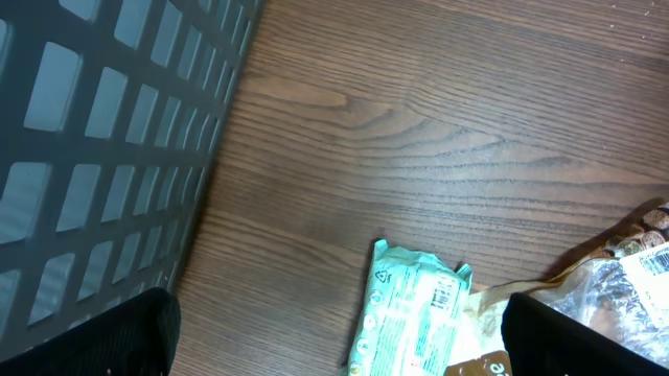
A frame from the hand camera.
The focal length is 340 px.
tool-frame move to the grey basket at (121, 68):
left 8.2 cm, up 5.7 cm and forward 6.6 cm
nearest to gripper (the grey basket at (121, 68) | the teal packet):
the grey basket
